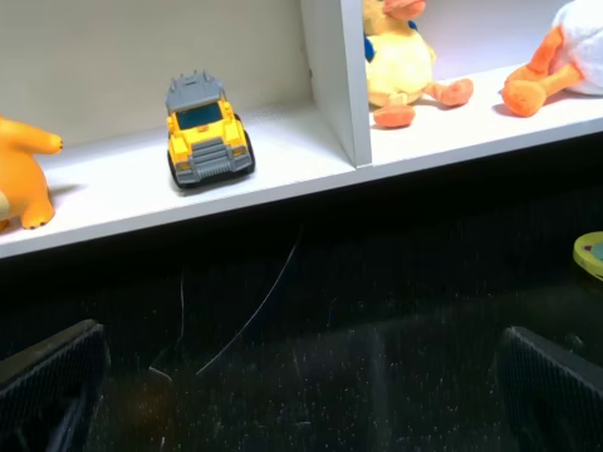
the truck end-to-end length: 0.078 m
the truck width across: 0.052 m
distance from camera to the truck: 0.286 m
